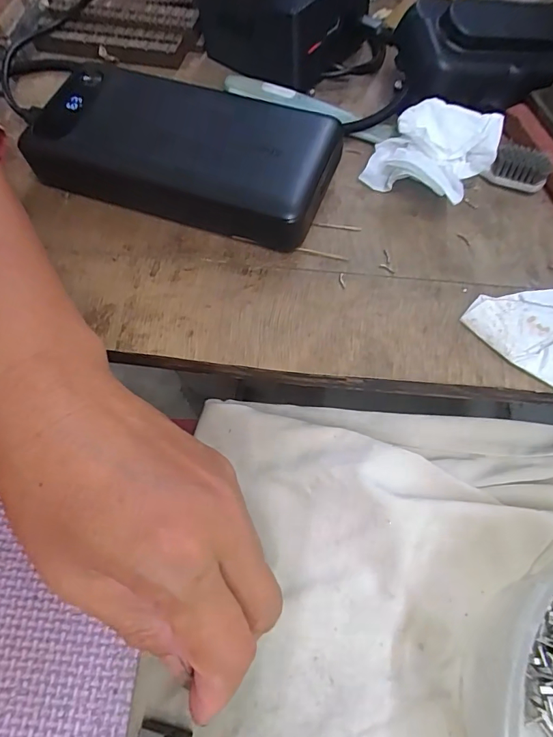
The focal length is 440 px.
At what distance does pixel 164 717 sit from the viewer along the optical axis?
0.168m

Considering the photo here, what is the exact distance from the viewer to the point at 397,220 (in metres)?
0.228

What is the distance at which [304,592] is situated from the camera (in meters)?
0.181

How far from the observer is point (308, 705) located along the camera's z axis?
0.168 m

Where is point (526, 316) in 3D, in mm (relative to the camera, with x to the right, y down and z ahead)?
(109, -23, 193)

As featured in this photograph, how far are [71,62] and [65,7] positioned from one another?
44 mm

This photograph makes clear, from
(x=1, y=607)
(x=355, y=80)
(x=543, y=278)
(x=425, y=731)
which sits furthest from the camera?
(x=355, y=80)

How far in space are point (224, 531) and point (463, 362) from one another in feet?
0.413

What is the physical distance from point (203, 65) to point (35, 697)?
1.128 ft

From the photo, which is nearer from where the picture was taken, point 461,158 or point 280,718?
point 280,718

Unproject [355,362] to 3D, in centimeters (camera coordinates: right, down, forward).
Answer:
(3.5, -0.3, 19.6)

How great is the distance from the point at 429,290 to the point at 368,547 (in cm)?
11.9

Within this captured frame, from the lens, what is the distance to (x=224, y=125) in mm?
225

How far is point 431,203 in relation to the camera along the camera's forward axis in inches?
8.98

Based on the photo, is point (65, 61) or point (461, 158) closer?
point (461, 158)

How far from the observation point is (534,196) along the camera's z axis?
22.6 centimetres

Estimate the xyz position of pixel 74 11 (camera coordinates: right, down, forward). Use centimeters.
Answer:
(-13.0, -22.9, 28.5)

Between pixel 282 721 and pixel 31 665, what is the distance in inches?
4.05

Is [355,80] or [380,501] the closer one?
[380,501]

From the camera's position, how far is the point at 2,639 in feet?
0.601

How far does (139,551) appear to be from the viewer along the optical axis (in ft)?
0.400

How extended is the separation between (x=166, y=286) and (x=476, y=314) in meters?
0.145

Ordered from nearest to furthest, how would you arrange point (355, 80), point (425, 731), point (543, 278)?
1. point (425, 731)
2. point (543, 278)
3. point (355, 80)
